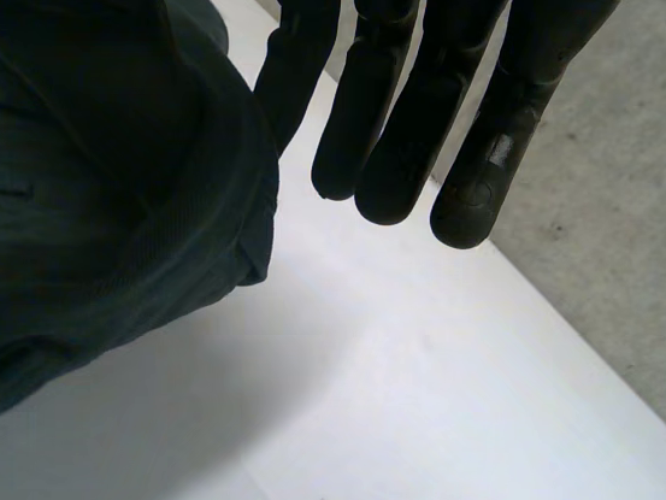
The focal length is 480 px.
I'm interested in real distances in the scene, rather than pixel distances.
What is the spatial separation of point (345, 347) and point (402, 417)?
54 millimetres

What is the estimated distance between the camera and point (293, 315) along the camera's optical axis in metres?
0.29

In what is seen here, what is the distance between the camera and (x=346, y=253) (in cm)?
38.1

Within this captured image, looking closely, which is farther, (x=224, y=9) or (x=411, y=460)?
(x=224, y=9)

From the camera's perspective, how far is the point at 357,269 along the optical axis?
37.5cm

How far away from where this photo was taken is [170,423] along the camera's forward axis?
19.7cm

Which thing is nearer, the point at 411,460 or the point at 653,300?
the point at 411,460

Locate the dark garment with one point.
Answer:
(81, 250)

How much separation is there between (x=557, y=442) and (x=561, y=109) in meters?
0.41

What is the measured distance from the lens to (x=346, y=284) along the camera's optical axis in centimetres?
35.0

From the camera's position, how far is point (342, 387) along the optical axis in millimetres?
277

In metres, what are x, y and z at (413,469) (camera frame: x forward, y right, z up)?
(0.269, 0.045, -0.122)

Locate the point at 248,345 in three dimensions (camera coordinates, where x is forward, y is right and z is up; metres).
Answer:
(0.253, -0.045, -0.051)

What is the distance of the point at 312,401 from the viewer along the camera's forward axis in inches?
10.03

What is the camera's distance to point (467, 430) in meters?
0.32

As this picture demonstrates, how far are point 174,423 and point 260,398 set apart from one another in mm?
48

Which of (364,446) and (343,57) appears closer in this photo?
(364,446)

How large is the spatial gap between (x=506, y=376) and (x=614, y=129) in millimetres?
359
